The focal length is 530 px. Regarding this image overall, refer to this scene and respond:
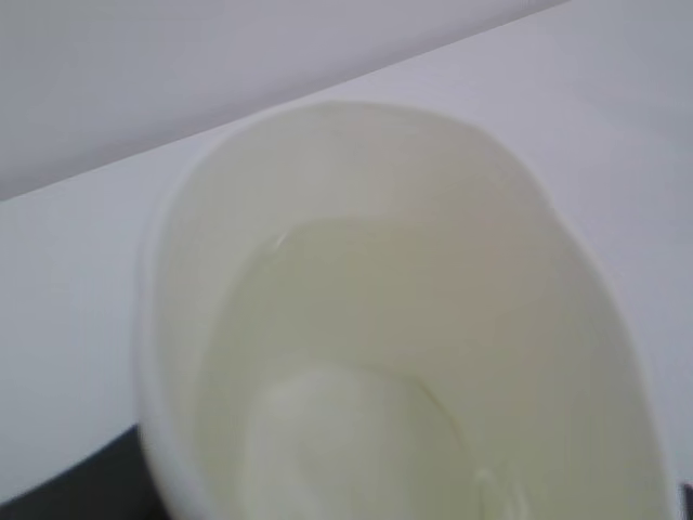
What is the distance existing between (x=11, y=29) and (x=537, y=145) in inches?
11.64

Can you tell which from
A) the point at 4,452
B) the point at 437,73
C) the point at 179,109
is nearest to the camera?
the point at 4,452

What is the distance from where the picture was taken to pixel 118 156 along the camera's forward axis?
334 millimetres

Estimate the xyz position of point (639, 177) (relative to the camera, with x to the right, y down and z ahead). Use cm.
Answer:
(16.7, -3.7, 30.7)

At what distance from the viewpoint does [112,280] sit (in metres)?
0.242

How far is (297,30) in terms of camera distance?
0.366m

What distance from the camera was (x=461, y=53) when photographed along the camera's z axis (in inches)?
18.00

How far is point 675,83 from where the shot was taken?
0.408 metres

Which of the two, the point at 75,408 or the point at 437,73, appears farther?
the point at 437,73

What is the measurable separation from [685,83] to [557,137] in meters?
0.147

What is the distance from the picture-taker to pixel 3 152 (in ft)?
0.950

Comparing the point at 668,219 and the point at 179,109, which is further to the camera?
the point at 179,109

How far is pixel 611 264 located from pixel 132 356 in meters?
0.213

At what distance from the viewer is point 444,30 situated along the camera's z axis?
459 mm

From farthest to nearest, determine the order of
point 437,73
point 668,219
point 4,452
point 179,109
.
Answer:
point 437,73 → point 179,109 → point 668,219 → point 4,452

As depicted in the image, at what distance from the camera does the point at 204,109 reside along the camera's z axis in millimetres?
354

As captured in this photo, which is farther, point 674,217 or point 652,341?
point 674,217

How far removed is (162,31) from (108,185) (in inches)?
3.69

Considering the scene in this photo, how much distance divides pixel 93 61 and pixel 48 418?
19.5cm

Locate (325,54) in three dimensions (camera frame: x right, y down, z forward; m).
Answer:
(-0.015, -0.138, 0.392)

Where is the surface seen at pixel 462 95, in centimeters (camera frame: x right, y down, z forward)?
(8.6, -10.8, 39.3)

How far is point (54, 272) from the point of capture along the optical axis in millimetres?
246

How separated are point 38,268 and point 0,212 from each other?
0.189 feet
